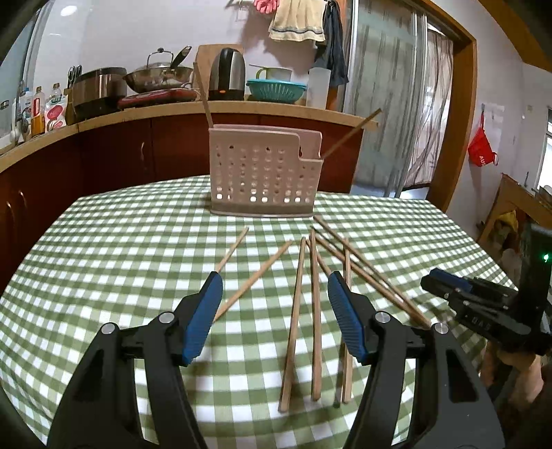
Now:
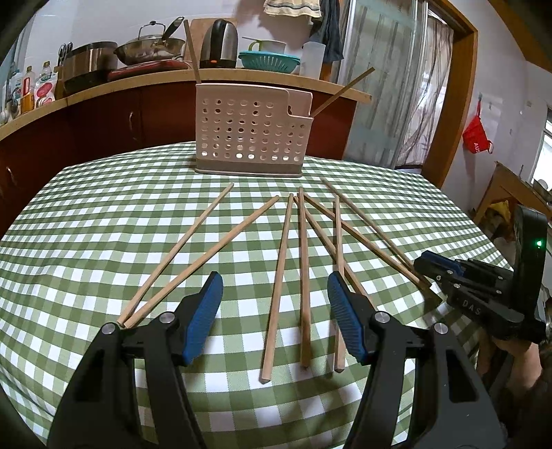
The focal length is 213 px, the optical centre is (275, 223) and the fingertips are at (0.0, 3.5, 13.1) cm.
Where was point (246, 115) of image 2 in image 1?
[259, 160]
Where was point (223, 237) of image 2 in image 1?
[243, 284]
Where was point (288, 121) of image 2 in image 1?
[299, 164]
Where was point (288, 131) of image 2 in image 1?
[300, 174]
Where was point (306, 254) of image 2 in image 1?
[318, 297]
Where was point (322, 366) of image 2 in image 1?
[331, 398]
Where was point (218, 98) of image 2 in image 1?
[230, 144]
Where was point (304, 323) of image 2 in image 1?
[316, 360]
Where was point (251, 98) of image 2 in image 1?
[263, 144]
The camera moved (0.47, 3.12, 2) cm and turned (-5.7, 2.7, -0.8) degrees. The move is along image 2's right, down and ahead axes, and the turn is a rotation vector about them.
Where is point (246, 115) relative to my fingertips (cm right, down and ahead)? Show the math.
In image 1: (259, 160)
Lens distortion: too large to triangulate
Depth ≈ 28.0 cm
Right of the camera ≈ -4.2 cm
Down from the camera ≈ -15.5 cm
From the fingertips = (right, down, depth) − fingertips = (-4.2, -15.5, 28.0) − (0.0, 3.5, 13.1) = (-4.2, -19.0, 14.9) cm
If I closed now, would that point be between the fingertips? no
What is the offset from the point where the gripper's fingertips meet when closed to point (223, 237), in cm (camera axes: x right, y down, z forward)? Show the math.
In image 1: (243, 284)
Lens distortion: too large to triangulate
Depth ≈ 21.2 cm
Right of the camera ≈ -5.3 cm
Down from the camera ≈ 1.5 cm
From the fingertips = (right, down, depth) − fingertips = (-5.3, 1.5, 21.2) − (0.0, 3.5, 13.1) = (-5.3, -2.0, 8.1) cm
If I closed now, would that point be between the fingertips? no
